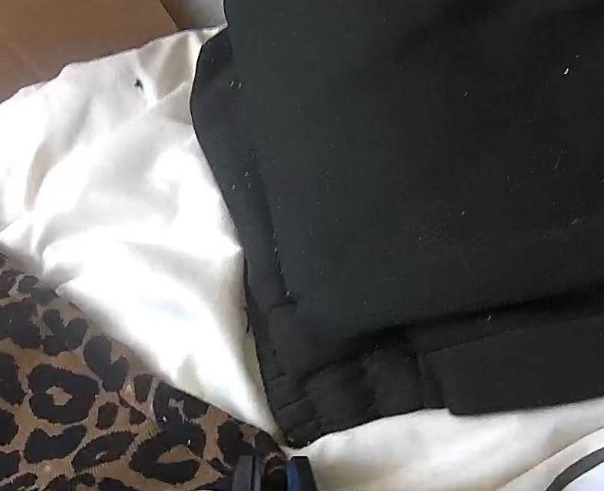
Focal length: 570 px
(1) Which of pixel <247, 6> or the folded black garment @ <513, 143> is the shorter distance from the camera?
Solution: folded black garment @ <513, 143>
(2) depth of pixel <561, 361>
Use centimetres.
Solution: 14.2
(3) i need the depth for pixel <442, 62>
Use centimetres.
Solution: 20.3
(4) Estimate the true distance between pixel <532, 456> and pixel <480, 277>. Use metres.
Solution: 0.051
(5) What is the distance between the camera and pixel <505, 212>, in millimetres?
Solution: 161
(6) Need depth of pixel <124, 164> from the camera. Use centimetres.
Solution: 27.3
